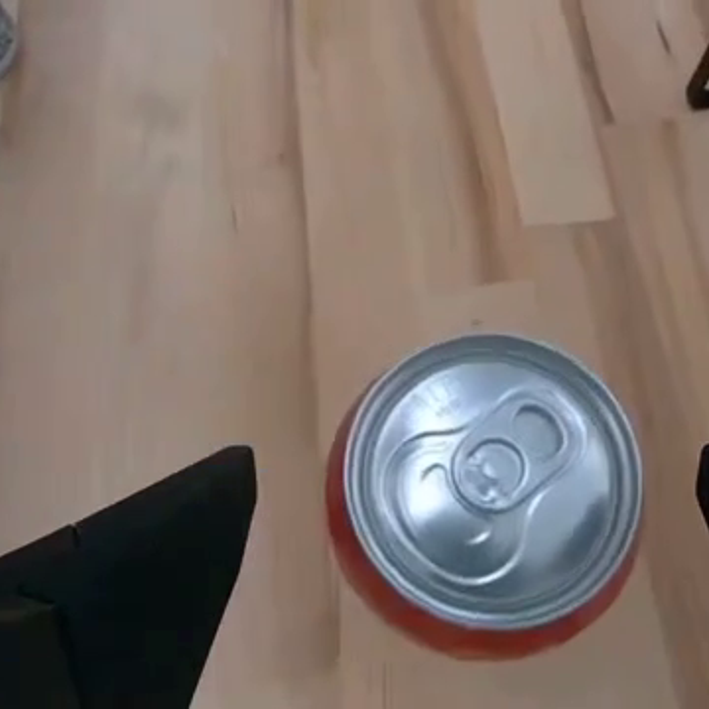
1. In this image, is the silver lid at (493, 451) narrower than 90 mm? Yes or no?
yes
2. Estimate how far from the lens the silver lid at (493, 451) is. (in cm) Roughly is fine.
12 cm from the camera.
